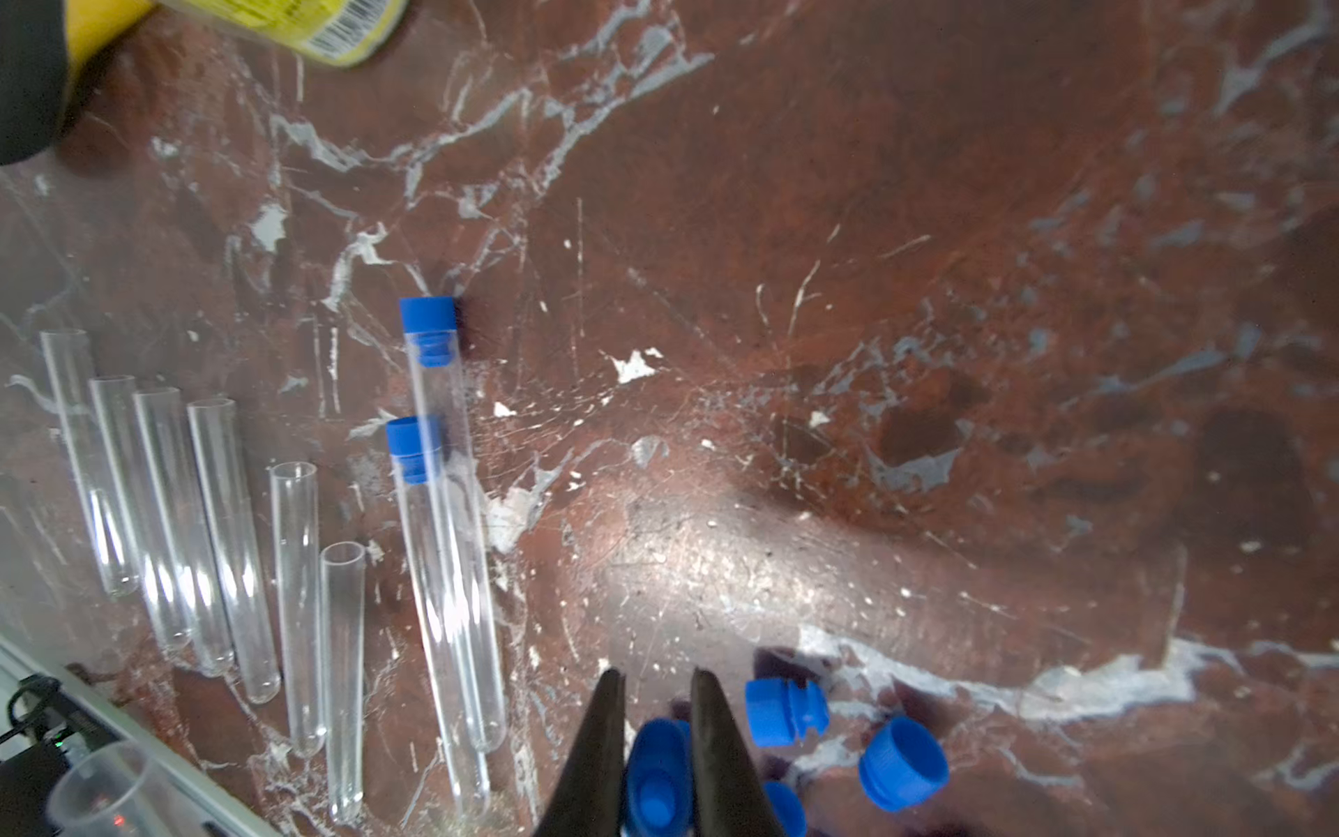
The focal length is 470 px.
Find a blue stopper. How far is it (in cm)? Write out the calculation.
Pixel: (904, 765)
Endpoints: (866, 794), (934, 739)
Apparent size = √((934 − 866)² + (794 − 739)²) = 87 px
True size ≈ 2.3 cm
Distance = focal length × true size / apparent size = 470 × 2.3 / 87 = 12.4 cm
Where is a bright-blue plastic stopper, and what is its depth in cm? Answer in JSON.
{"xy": [788, 809], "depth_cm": 13.9}
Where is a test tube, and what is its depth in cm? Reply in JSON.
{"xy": [211, 413], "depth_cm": 20.7}
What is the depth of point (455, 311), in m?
0.15
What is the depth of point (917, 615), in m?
0.12
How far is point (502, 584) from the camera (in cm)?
17.3
